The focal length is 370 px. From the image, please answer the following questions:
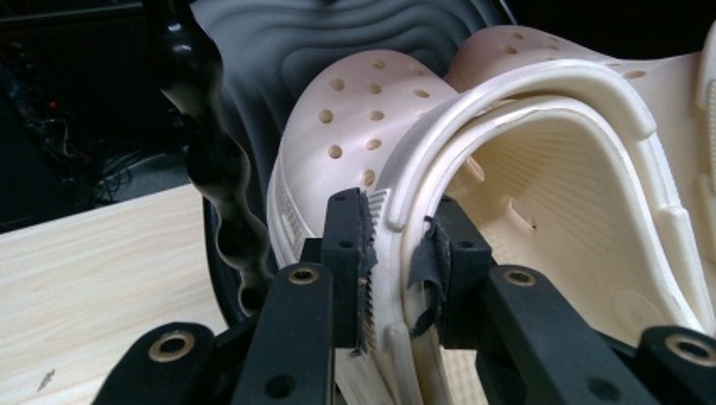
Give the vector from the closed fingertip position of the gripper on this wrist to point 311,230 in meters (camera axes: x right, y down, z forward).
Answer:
(-0.027, 0.003, 0.024)

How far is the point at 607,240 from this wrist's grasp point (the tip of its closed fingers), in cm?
7.7

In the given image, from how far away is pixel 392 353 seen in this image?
0.258 feet

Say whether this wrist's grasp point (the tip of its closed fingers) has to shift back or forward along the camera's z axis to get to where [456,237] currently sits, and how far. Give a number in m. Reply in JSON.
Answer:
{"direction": "back", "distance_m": 0.033}

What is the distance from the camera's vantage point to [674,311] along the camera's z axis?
10.2 cm

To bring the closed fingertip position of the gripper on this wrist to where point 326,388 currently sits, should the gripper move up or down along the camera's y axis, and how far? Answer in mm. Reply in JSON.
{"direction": "down", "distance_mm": 17}

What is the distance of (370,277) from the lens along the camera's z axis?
0.083 metres

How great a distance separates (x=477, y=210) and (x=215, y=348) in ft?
0.525

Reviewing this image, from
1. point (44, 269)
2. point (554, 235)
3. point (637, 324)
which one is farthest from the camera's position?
point (44, 269)

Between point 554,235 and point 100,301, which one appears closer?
point 554,235

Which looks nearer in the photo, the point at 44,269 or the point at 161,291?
the point at 161,291

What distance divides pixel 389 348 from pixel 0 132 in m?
1.573

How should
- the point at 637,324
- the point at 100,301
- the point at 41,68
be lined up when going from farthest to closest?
1. the point at 41,68
2. the point at 100,301
3. the point at 637,324

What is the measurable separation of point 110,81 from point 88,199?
0.494m

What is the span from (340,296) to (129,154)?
1.972m

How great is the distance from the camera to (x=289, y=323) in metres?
0.058

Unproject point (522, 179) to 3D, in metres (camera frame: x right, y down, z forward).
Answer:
(0.075, -0.011, 0.167)

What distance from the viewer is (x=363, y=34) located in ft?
0.937

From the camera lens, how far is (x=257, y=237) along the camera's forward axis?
0.111m

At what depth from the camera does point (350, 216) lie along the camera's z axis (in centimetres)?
9.1

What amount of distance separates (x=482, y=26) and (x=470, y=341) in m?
0.305

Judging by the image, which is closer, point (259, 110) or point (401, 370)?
point (401, 370)

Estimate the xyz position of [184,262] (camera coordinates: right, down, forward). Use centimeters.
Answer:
(-16.9, 5.8, 35.6)

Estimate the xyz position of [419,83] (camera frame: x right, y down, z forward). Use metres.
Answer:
(0.028, -0.055, 0.168)

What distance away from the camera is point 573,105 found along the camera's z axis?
9.8cm

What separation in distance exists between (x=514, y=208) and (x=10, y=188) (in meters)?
1.645

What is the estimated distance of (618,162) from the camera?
0.341 ft
